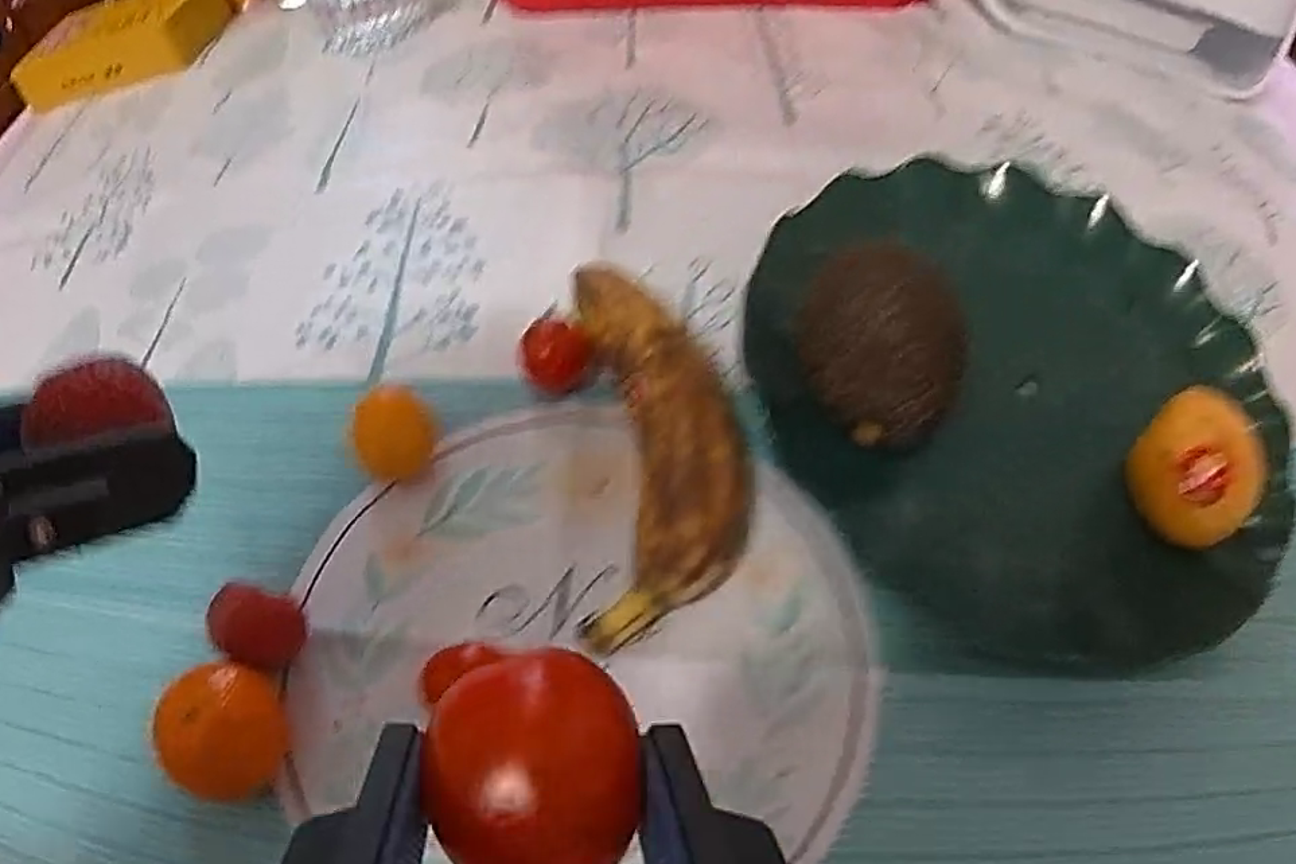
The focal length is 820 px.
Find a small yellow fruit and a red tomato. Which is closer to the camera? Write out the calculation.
Small yellow fruit: pixel (1197, 473), depth ≈ 20.5 cm
Red tomato: pixel (530, 746), depth ≈ 10.5 cm
Comparison: 10.5 < 20.5
Answer: red tomato
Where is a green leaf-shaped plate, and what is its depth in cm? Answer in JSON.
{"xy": [1001, 526], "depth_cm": 25.2}
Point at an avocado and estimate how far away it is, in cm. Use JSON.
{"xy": [882, 338], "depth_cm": 24.3}
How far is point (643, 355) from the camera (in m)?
0.279
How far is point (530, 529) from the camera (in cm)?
28.9
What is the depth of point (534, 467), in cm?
30.1
